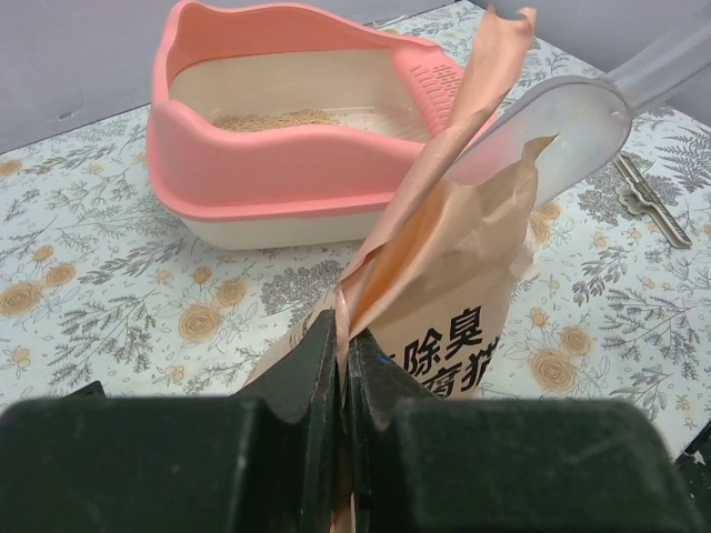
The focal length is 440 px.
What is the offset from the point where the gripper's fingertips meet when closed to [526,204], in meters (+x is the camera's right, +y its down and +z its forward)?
(0.067, -0.042, 0.010)

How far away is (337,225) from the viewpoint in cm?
42.3

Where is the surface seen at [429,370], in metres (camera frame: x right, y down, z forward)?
(0.035, 0.042, 0.184)

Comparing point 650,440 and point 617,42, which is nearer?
point 650,440

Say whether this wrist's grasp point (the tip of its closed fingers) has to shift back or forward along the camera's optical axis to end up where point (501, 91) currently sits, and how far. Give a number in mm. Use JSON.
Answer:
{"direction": "back", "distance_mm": 27}

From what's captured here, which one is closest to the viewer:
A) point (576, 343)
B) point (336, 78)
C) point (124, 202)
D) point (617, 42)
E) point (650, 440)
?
point (650, 440)

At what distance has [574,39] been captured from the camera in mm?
754

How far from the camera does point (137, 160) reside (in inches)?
21.31

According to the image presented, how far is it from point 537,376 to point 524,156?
29.1 centimetres

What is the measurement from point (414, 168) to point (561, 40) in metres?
0.841

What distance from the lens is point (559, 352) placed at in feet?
1.313

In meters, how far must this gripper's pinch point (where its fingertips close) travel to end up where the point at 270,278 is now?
0.302

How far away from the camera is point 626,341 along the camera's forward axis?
0.409 meters

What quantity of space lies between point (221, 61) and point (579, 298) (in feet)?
1.603

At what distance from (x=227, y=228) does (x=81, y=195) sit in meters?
0.232

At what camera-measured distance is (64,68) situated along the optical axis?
555mm

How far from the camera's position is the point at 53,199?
498 mm

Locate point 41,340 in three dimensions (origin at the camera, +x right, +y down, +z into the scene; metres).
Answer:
(-0.279, 0.064, 0.394)

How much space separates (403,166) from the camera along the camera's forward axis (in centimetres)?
38.3

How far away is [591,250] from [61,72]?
2.239 feet

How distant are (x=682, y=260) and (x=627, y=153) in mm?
179

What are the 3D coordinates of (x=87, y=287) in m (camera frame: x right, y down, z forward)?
(-0.258, 0.016, 0.429)

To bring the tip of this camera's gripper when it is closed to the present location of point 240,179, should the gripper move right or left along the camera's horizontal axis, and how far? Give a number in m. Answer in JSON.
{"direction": "left", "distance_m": 0.087}

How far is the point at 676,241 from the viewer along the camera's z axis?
0.485 m

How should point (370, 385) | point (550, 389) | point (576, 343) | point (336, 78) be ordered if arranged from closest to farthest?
point (370, 385), point (550, 389), point (576, 343), point (336, 78)
